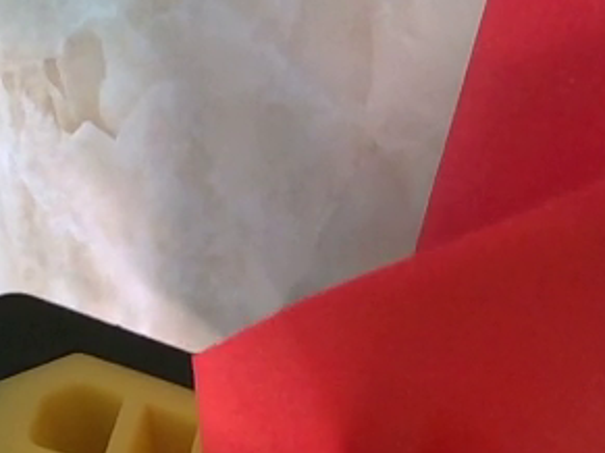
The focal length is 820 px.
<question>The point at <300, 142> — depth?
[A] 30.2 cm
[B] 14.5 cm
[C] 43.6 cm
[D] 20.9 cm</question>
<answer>[B] 14.5 cm</answer>
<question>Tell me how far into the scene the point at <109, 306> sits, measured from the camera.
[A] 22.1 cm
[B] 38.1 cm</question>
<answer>[A] 22.1 cm</answer>
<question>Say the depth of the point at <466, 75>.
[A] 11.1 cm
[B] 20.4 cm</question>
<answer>[A] 11.1 cm</answer>
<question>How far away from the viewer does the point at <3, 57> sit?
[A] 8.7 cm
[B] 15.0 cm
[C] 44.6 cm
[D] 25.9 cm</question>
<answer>[D] 25.9 cm</answer>
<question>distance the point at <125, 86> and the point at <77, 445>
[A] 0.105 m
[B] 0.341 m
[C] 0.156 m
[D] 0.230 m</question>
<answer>[A] 0.105 m</answer>
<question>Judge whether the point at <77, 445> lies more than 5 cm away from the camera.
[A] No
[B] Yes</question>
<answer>[B] Yes</answer>
